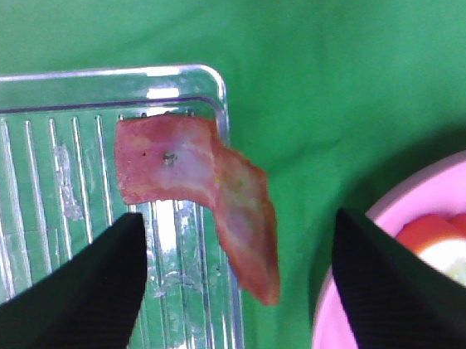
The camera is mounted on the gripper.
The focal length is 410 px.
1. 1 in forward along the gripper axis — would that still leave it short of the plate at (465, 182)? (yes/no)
Yes
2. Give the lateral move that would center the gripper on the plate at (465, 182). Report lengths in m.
Roughly 0.110 m right.
